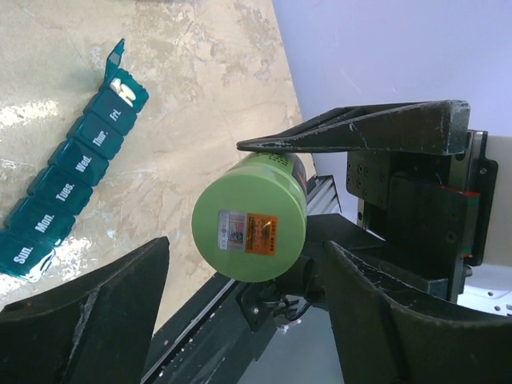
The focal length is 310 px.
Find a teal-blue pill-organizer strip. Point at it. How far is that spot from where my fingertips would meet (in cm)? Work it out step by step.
Where the fingertips would meet: at (243, 246), depth ≈ 14.8 cm
Teal-blue pill-organizer strip: at (40, 222), depth ≈ 23.7 cm
Forward = object depth − fingertip depth = 23.7 − 14.8 = 8.9 cm
Right of the fingertips ≈ -16.1 cm
Down from the fingertips ≈ -0.3 cm
Straight-line distance = √(forward² + right² + down²) = √(8.9² + (-16.1)² + (-0.3)²) = 18.4 cm
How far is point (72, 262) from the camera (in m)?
0.275
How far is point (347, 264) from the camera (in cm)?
10.8
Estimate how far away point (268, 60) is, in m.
0.545
